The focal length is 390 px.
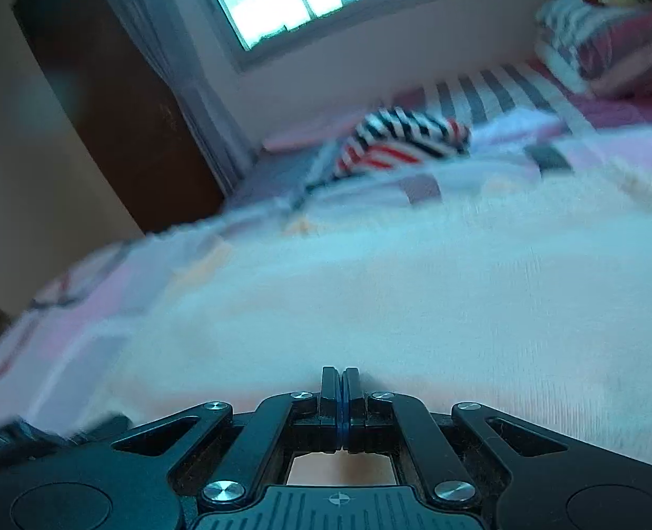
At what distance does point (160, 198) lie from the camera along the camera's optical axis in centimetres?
220.3

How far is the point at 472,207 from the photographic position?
24.2cm

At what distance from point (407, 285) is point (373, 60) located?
163.6cm

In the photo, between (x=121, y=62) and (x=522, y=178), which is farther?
(x=121, y=62)

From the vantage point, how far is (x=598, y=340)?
0.129 metres

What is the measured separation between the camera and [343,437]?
94 mm

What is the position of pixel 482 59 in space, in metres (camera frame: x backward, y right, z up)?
(-1.414, 0.649, 0.878)

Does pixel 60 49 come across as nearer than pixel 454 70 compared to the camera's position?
No

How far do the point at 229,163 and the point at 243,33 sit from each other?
2.237 ft

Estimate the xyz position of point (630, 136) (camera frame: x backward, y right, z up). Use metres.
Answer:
(-0.230, 0.237, 0.106)

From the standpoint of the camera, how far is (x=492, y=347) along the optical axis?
15.3 centimetres

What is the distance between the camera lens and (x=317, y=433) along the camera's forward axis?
91mm

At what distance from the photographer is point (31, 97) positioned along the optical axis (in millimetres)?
1764

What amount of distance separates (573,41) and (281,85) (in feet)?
4.198

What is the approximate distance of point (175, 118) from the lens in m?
1.868

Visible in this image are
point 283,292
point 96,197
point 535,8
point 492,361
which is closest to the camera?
point 492,361

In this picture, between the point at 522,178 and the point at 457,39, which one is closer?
the point at 522,178

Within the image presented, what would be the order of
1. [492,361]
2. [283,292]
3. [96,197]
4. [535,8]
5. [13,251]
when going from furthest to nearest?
[96,197] > [13,251] > [535,8] > [283,292] > [492,361]

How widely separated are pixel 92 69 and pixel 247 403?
2352mm

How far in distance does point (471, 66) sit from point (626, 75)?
0.795 metres

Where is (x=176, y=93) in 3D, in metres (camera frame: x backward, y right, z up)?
(-1.725, -0.742, 0.853)

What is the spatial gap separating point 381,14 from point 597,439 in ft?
5.767

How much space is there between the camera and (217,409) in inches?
3.37
